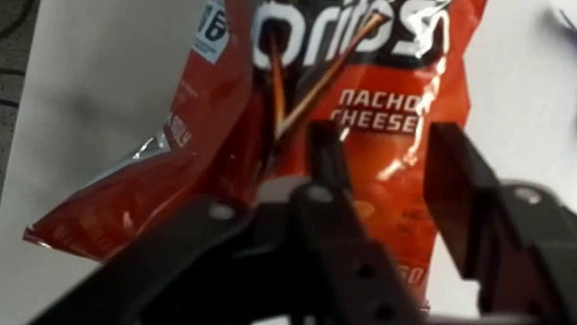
Seen from the camera, the spot at x=453, y=33 lies at a depth of 0.18 metres.
Of the spot at x=438, y=67 and the spot at x=468, y=322, the one with the larger depth is the spot at x=438, y=67.
Checking the spot at x=406, y=197 against the spot at x=104, y=113, the one with less depth is the spot at x=406, y=197.
The depth of the spot at x=353, y=119 is 0.18 metres.
Measured point to point, the spot at x=380, y=89 and the spot at x=353, y=119 are 0.01 metres apart.
